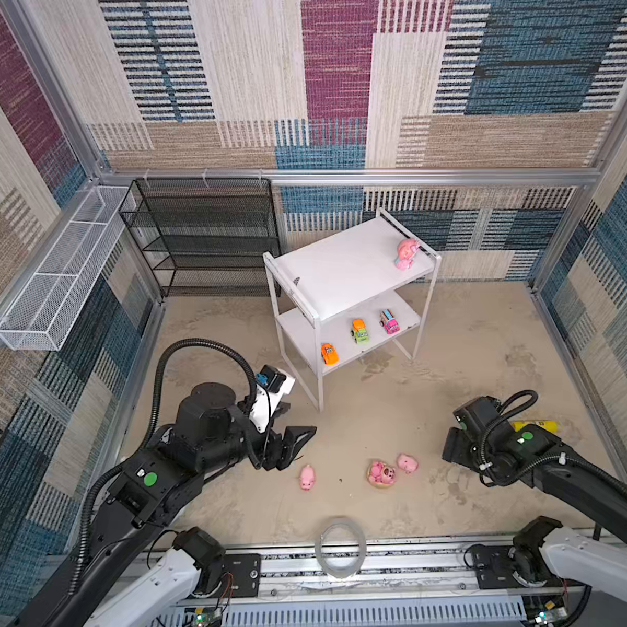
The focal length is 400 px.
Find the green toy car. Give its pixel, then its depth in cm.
(359, 331), 88.2 cm
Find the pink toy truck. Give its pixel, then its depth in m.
(391, 326), 0.898 m
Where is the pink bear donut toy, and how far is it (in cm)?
(381, 475), 83.7 cm
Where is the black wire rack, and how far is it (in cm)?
(198, 235), 112.0 cm
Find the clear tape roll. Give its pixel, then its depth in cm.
(355, 528), 77.5 cm
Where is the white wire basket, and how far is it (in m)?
(41, 316), 0.718 m
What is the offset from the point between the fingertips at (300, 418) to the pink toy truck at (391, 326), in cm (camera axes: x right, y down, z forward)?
18.8, -15.5, 22.2
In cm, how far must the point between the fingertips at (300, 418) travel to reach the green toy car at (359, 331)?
27.6
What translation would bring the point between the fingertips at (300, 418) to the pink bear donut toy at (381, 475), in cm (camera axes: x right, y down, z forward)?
15.7, 15.8, 16.1
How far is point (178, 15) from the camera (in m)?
0.717
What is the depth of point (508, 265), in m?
1.233
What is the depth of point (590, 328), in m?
1.029
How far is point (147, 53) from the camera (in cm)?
76.4
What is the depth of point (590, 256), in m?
1.017
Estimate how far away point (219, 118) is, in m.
0.866
